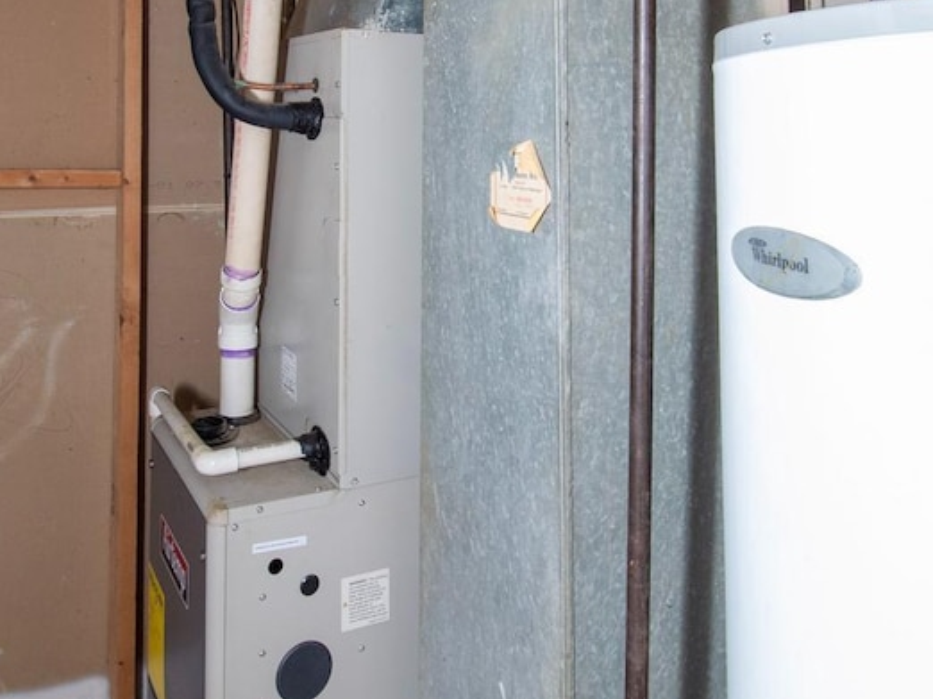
the white pvc pipe at x=217, y=454 z-depth ... 1.68 meters.
